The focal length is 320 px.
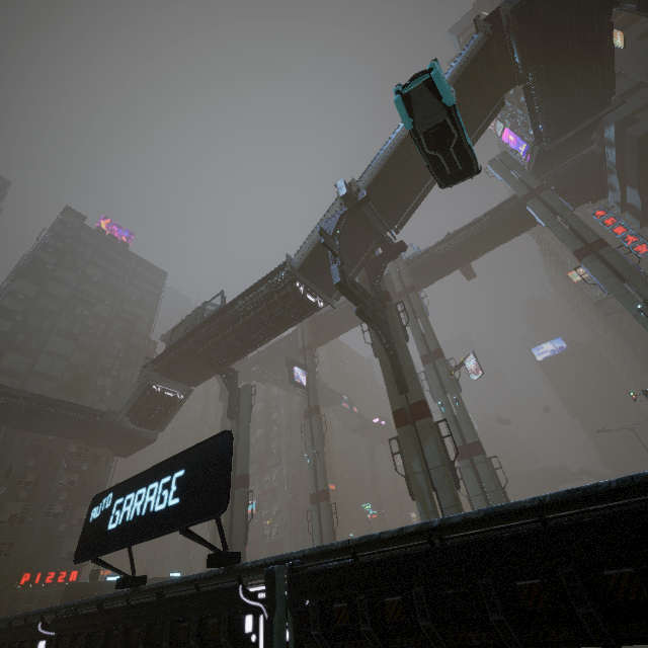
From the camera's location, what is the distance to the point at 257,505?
5188cm

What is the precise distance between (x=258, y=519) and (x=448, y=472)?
55043 mm

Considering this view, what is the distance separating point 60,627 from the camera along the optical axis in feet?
43.8

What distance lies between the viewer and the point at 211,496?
25.9 feet

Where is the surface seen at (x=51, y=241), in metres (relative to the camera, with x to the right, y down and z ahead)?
(-38.69, -11.70, 45.94)

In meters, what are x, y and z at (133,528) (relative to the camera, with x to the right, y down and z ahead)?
(-5.51, 5.89, 9.35)

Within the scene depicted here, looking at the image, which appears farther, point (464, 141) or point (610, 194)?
point (610, 194)

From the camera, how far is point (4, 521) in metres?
31.0

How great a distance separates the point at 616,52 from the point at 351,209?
119 ft

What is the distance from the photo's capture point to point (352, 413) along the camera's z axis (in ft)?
227

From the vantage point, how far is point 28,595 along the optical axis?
30203mm

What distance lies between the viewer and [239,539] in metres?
22.7

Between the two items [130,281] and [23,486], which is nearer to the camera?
[23,486]

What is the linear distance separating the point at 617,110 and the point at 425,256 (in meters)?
21.1

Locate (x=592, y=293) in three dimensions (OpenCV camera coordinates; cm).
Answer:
(5046, -580, 6081)

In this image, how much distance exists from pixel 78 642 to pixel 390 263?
38992 millimetres

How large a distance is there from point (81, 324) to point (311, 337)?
31089mm

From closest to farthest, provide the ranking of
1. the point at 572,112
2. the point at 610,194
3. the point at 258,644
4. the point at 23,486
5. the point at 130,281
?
the point at 258,644, the point at 572,112, the point at 23,486, the point at 610,194, the point at 130,281

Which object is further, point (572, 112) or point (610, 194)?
point (610, 194)

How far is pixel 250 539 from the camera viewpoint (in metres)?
60.2

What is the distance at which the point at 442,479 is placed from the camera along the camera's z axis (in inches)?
635

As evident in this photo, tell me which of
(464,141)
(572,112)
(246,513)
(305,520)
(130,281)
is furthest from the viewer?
(130,281)

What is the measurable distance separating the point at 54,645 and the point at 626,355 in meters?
101
